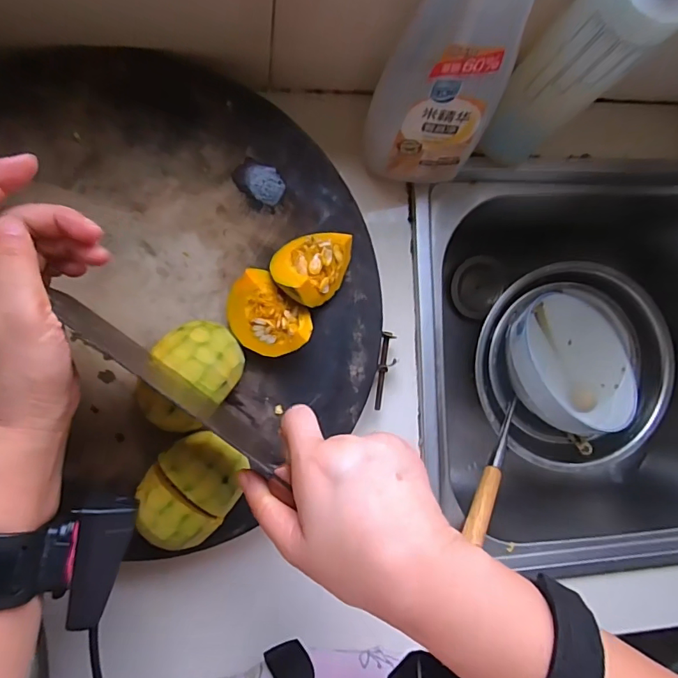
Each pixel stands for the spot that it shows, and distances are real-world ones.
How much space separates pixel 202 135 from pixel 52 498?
0.29 m

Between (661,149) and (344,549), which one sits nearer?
(344,549)

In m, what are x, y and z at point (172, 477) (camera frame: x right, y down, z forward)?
(-0.119, 0.100, 0.321)

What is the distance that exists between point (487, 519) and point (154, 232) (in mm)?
402

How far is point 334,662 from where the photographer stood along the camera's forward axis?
14.34 inches

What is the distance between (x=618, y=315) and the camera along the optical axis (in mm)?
638

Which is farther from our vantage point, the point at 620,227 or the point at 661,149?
the point at 620,227

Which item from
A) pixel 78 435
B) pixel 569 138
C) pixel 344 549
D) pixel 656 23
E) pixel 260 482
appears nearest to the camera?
pixel 344 549

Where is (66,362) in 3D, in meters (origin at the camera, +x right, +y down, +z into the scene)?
(-0.141, 0.013, 0.235)

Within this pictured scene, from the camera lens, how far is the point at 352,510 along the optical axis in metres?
0.22

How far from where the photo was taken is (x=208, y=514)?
326mm

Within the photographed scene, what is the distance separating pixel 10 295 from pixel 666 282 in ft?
2.31

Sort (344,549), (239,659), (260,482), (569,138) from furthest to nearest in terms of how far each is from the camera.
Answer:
(569,138), (239,659), (260,482), (344,549)

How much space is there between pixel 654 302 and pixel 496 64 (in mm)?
460

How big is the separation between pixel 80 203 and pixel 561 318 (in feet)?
1.83

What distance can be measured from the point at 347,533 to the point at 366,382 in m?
0.19

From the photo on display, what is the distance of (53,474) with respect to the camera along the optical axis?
0.801ft

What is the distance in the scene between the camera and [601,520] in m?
0.65

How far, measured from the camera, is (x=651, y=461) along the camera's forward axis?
0.64 m

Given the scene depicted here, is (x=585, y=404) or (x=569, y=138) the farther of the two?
(x=585, y=404)

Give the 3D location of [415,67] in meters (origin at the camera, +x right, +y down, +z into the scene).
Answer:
(0.052, -0.187, 0.344)

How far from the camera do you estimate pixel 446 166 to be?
429mm

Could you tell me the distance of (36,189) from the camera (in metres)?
0.35
